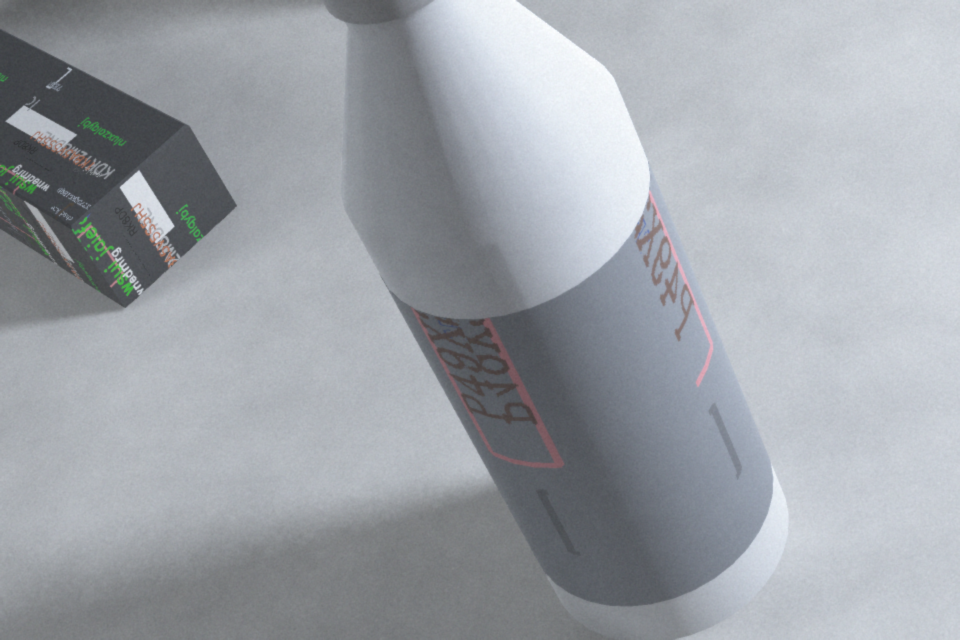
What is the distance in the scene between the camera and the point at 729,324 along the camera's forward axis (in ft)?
1.88

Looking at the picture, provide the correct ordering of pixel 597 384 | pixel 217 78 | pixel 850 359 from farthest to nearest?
pixel 217 78 > pixel 850 359 > pixel 597 384

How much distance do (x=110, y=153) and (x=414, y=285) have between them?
9.78 inches

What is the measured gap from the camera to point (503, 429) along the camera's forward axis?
0.46 m

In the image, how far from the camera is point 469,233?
42.0 centimetres

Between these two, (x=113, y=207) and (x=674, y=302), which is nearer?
(x=674, y=302)

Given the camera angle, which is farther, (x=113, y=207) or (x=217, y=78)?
(x=217, y=78)

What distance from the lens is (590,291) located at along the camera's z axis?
435 mm

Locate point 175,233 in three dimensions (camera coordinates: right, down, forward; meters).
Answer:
(-0.093, -0.026, 0.668)

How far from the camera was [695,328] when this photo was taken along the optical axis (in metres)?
0.47

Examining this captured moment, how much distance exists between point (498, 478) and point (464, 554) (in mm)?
69

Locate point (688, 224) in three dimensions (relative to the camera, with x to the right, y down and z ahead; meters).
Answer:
(0.058, -0.026, 0.605)

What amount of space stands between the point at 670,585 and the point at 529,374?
78 mm

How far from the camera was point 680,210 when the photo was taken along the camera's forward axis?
2.001ft

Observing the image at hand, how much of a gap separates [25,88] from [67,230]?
0.08 m

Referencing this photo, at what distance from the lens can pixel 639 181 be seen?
0.44m

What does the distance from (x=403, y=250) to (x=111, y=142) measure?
0.26m

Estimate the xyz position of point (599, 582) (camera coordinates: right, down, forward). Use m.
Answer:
(0.027, 0.060, 0.499)

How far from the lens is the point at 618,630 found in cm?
51.3

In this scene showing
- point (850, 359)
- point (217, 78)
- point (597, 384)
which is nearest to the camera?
point (597, 384)

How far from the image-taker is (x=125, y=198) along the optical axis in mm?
651

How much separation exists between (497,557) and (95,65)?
0.975 feet

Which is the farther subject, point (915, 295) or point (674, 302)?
point (915, 295)
